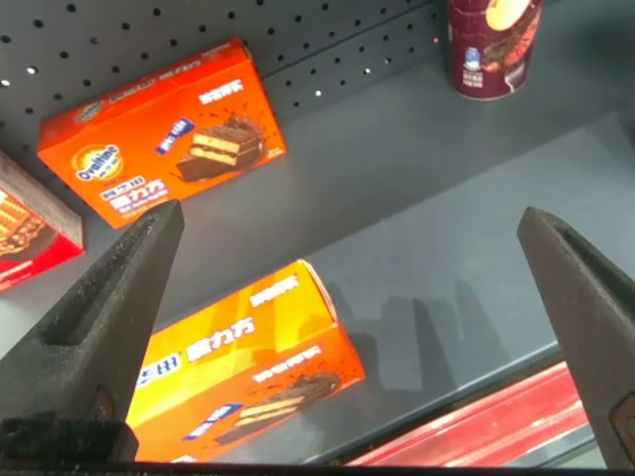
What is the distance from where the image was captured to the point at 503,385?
0.860 feet

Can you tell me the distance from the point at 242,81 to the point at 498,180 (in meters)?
0.217

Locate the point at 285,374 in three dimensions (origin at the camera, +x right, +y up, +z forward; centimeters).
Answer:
(-1.6, -6.7, 21.4)

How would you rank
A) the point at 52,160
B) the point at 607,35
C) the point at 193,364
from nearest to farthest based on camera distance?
the point at 193,364 < the point at 52,160 < the point at 607,35

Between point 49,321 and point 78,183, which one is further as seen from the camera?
point 78,183

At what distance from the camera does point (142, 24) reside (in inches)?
13.07

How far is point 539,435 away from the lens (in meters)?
0.257

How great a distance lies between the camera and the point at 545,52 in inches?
16.47

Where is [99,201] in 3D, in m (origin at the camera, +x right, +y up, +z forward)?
(-0.192, 0.032, 0.385)

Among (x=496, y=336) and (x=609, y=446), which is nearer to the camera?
(x=609, y=446)

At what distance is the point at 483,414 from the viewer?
0.261 metres

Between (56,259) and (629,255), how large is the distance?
18.28 inches

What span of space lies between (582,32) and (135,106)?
16.56 inches

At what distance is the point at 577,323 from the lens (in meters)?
0.096

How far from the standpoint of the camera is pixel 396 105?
1.375ft

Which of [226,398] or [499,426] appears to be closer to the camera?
[226,398]

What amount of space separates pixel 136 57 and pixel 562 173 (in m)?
0.347

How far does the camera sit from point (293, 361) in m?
0.207

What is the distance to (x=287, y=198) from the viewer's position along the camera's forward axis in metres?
0.385

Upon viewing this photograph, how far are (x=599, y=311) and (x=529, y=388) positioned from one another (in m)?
0.201

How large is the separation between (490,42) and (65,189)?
395mm

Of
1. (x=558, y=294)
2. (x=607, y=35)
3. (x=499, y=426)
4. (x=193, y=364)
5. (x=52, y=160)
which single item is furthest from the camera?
(x=607, y=35)

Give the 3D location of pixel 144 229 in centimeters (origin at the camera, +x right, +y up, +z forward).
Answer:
(-4.3, 0.2, 10.9)
